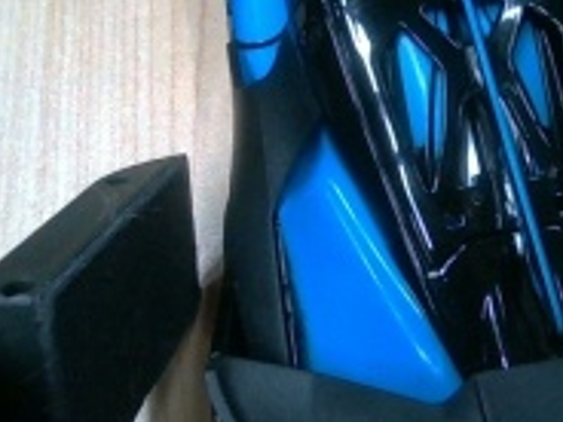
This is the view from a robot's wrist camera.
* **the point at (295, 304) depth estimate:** 7.3cm.
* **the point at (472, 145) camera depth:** 7.2cm.
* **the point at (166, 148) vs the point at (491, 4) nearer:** The point at (491, 4).
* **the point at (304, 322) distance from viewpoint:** 7.2cm.
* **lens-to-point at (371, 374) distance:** 6.8cm.
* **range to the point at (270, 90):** 8.2cm.
